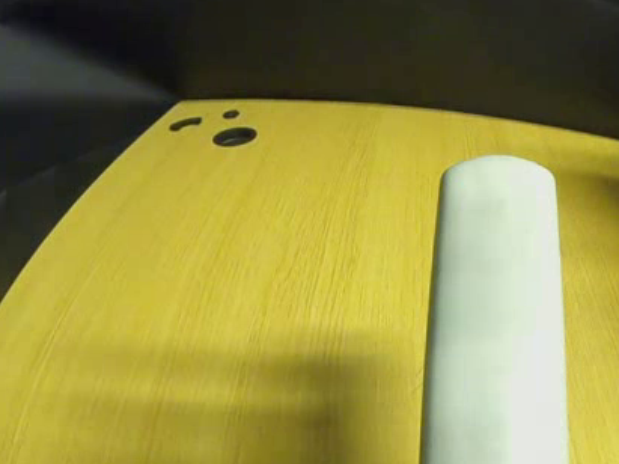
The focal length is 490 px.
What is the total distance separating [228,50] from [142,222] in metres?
0.29

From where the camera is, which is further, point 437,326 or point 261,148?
point 261,148

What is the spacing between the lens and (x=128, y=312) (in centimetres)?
35.8

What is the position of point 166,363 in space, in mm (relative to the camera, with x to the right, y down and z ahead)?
(-104, 94, 315)

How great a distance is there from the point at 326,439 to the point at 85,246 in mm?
314

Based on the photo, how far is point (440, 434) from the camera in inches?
3.89

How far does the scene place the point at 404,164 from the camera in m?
0.51

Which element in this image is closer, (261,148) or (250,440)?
(250,440)

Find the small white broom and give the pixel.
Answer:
(496, 378)

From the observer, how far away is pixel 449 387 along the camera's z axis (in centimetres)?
10.4

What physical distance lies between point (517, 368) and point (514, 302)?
0.067 feet

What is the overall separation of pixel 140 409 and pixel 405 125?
472mm

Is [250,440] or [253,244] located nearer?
[250,440]

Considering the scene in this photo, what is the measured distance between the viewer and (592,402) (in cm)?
25.1

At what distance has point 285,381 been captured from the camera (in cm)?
29.4

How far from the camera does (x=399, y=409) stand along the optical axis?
0.27 metres

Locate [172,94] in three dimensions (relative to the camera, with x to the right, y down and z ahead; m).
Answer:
(-0.218, -0.235, 0.681)

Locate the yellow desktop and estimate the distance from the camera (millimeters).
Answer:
(157, 409), 285 millimeters

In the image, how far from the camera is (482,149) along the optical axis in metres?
0.54
